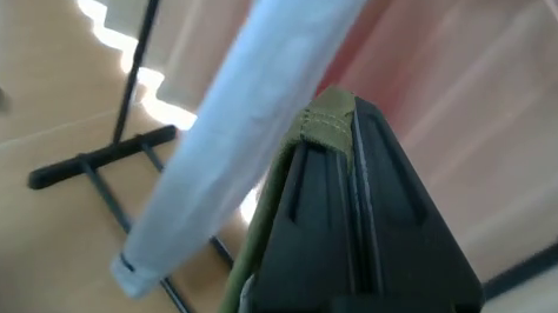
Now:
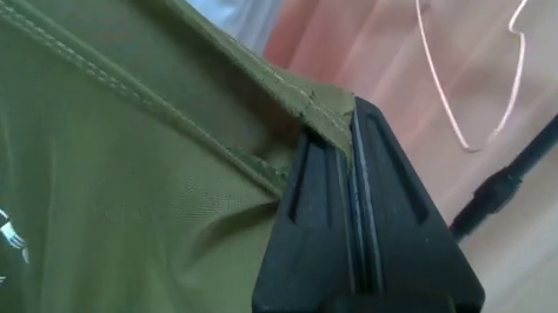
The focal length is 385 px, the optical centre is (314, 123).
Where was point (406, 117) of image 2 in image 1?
[496, 104]
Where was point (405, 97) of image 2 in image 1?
[499, 82]
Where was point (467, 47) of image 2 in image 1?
out of view
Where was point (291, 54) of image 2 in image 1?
[375, 22]
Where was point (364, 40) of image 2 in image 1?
[462, 14]
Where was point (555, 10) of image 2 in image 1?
out of view
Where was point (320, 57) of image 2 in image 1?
[408, 28]
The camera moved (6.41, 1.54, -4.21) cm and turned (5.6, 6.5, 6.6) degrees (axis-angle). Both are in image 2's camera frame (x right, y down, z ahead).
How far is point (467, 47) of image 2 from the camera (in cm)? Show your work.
Same point in image 1: out of view, so can't triangulate
Depth ≈ 69.0 cm
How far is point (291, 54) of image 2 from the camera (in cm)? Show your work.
Same point in image 1: (375, 22)
Lens distortion: small
Corrected for the turn = (375, 22) rotated by (-5.6, -6.5, -6.6) degrees = (321, 58)
Disparity in x = 321 - 291 = 30 px
Pixels from centre = 321 - 314 = 7 px
Depth = (focal length * move right - pixels from centre * move ahead) / disparity = (385 * 6.41 - 7 * (-4.21)) / 30 = (2467.85 - (-29.47)) / 30 = 2497.32 / 30 = 83.2 cm
